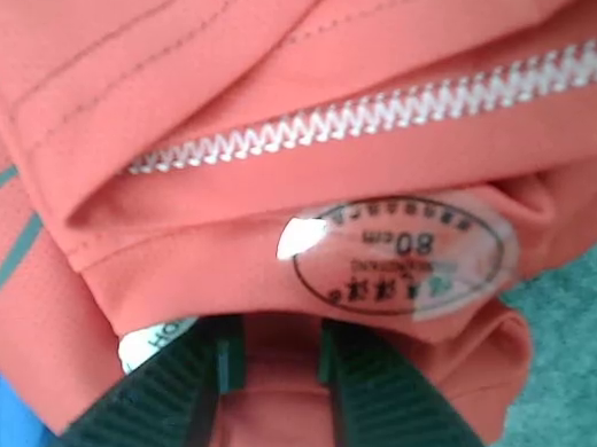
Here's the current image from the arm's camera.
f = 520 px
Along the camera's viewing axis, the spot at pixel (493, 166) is 3.1 in out.
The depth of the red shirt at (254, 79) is 3.2 in.
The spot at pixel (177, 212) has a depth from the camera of 3.5 in.
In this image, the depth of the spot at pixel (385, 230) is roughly 3.4 in.
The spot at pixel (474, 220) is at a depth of 3.4 in.
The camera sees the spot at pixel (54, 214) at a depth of 3.4 in.
